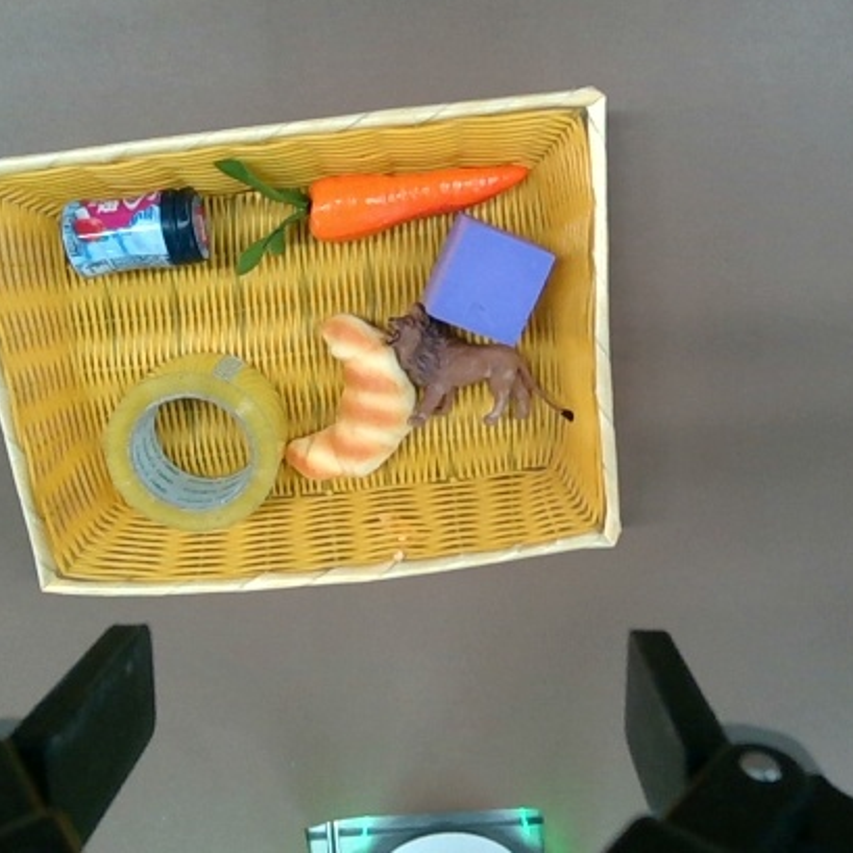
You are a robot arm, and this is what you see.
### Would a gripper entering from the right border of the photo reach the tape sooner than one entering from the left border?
no

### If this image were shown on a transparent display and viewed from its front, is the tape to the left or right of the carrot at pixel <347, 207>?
left

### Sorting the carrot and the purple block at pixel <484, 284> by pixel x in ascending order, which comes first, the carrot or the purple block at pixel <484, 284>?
the carrot

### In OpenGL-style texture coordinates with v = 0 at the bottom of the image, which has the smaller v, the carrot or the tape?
the tape

